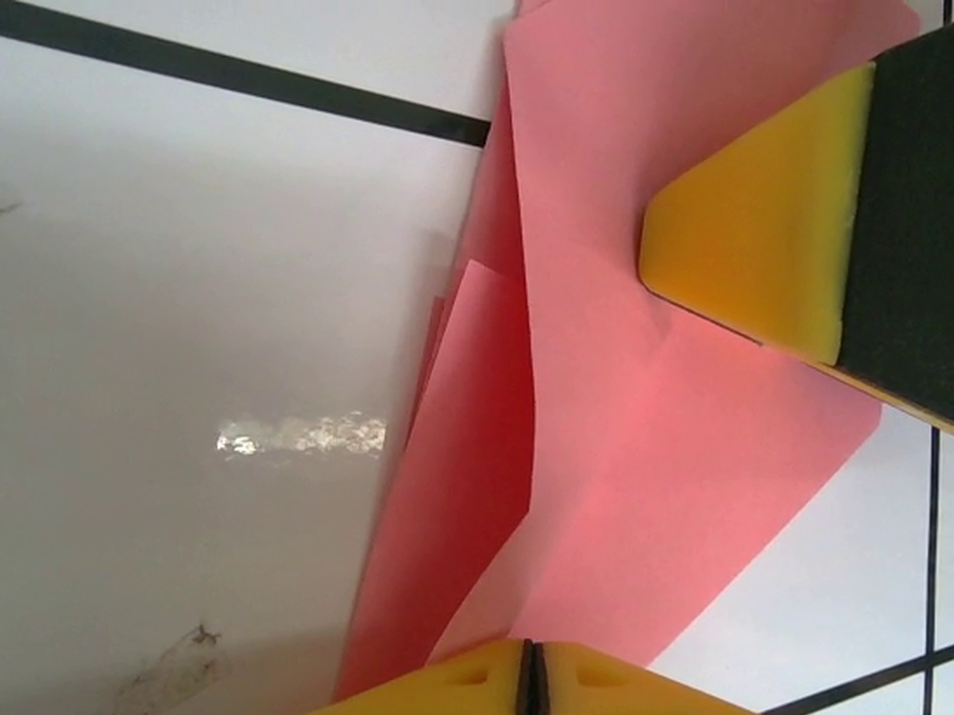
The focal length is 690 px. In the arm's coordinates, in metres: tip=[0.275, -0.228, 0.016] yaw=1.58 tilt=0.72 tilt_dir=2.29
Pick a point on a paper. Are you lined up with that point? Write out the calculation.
Paper: pixel (685, 442)
Spot straight below the gripper: (502, 654)
Offset right in the image ≈ 0.036 m
Offset up in the image ≈ 0.031 m
Image right, in the arm's axes = (cos(yaw), sin(yaw)) = (cos(1.58), sin(1.58)) = (-0.009, 1.000)
Image up, in the arm's axes = (-sin(yaw), cos(yaw)) = (-1.000, -0.009)
Move = offset right × image right + offset up × image up = 0.036 × (-0.009, 1.000) + 0.031 × (-1.000, -0.009) = (-0.031, 0.036) m
Target = tip + move = (0.275, -0.228) + (-0.031, 0.036) = (0.244, -0.192) m
Length of the move = √((-0.031)² + 0.036²) = 0.048 m
Lined up (within 0.02 m)? 0.048 ≥ 0.02, so no
